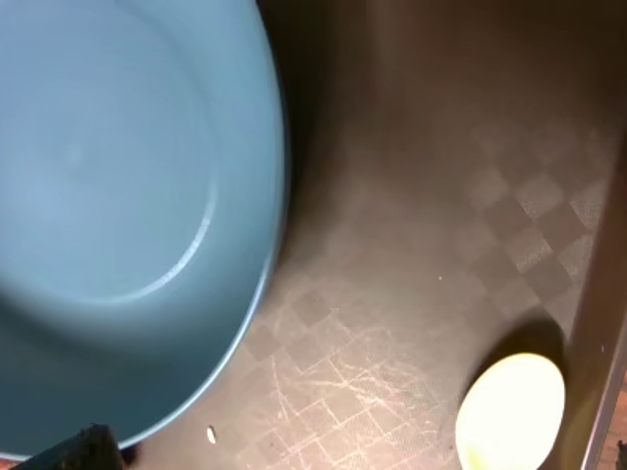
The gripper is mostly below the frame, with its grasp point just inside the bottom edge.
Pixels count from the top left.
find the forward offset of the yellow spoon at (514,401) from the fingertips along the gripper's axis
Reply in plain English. The forward offset of the yellow spoon at (514,401) from the gripper's fingertips along the gripper's axis is 66 millimeters.
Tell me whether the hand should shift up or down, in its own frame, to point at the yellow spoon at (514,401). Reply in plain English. For pointing at the yellow spoon at (514,401), the required vertical shift in gripper coordinates is down.
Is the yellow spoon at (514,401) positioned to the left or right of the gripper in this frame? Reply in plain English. To center on the yellow spoon at (514,401), the arm must translate right.
